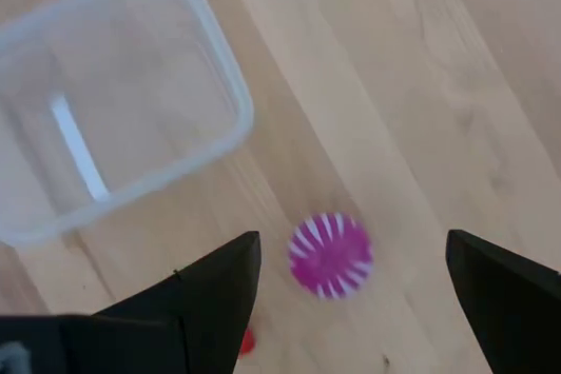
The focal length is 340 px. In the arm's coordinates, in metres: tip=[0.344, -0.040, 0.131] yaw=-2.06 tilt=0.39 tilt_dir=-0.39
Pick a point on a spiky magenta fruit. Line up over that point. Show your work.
Spiky magenta fruit: pixel (331, 255)
Spot straight below the gripper: (343, 220)
Offset right in the image ~ -0.008 m
Offset up in the image ~ -0.020 m
Image right, in the arm's axes = (cos(yaw), sin(yaw)) = (cos(-2.06), sin(-2.06)) = (-0.470, -0.883)
Image up, in the arm's axes = (-sin(yaw), cos(yaw)) = (0.883, -0.470)
Move = offset right * image right + offset up * image up = -0.008 * (-0.470, -0.883) + (-0.020) * (0.883, -0.470) = (-0.014, 0.016) m
New position = tip + move = (0.344, -0.040) + (-0.014, 0.016) = (0.330, -0.024) m
Length of the move = sqrt((-0.014)**2 + 0.016**2) = 0.021 m
Lined up to begin with (within 0.02 m)? 0.021 >= 0.02, so no
